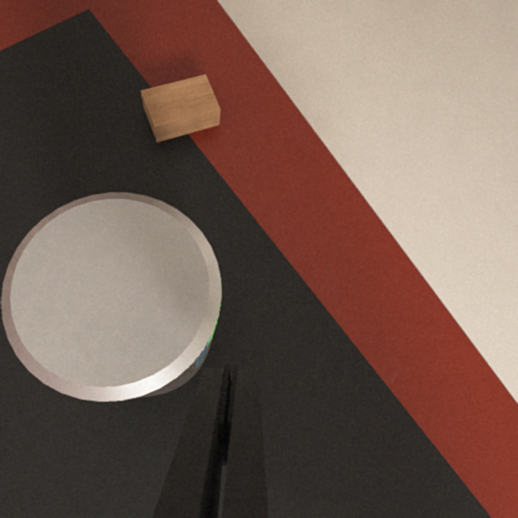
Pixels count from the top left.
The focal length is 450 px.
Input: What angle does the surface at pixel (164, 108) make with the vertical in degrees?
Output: 90°
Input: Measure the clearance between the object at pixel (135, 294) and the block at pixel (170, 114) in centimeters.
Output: 8.7cm
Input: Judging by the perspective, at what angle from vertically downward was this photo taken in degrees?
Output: 18°
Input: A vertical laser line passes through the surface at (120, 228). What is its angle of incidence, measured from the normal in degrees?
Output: 0°
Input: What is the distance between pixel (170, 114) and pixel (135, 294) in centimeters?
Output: 16.8cm
